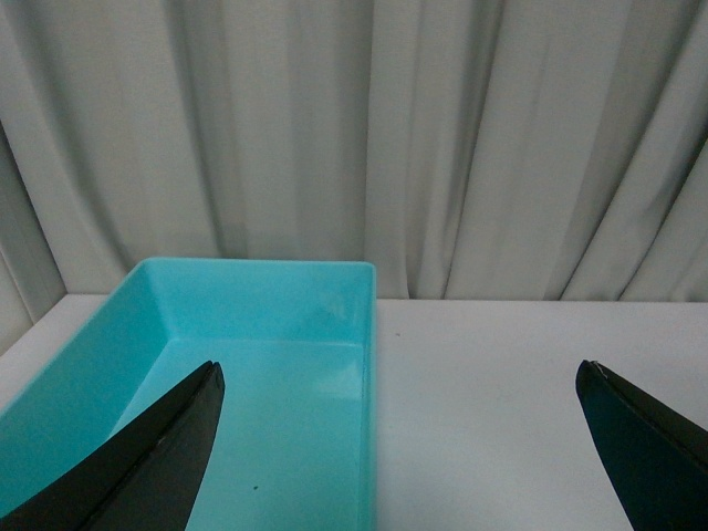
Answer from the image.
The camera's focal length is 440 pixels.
the spot at (x=47, y=507) distance from lens (cm) = 6.0
more remote of the spot at (x=99, y=95) and the spot at (x=616, y=294) = spot at (x=616, y=294)
camera-to-spot at (x=160, y=216) distance (cm) = 49.0
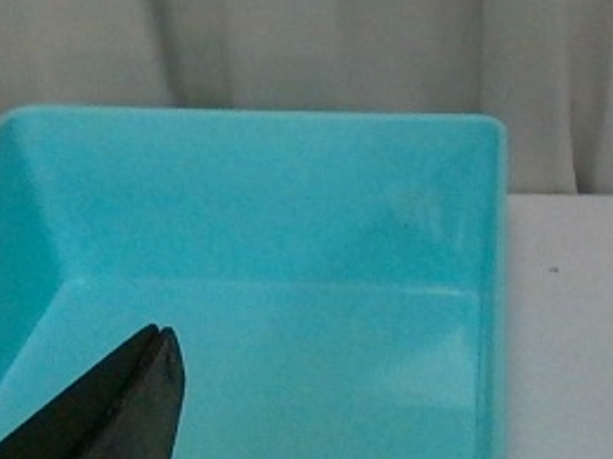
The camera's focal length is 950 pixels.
the spot at (x=197, y=17) distance from lens (cm) = 51.8
more remote of the spot at (x=140, y=445) and the spot at (x=228, y=341) = spot at (x=228, y=341)
camera-to-spot at (x=242, y=393) distance (cm) = 44.8
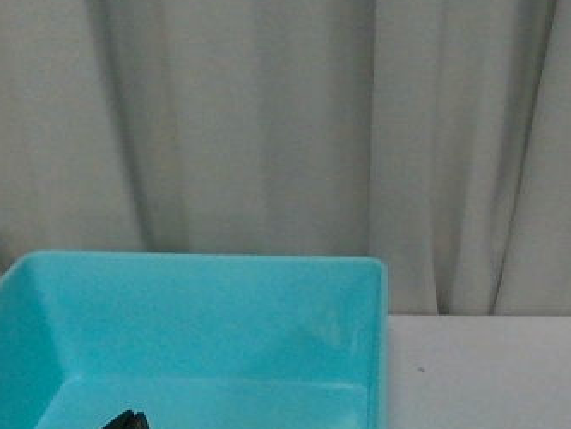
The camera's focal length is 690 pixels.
the spot at (x=468, y=261) distance from lens (cm) = 52.0
more remote of the spot at (x=251, y=45) and the spot at (x=174, y=205) = spot at (x=174, y=205)
camera-to-spot at (x=489, y=326) distance (cm) = 54.0
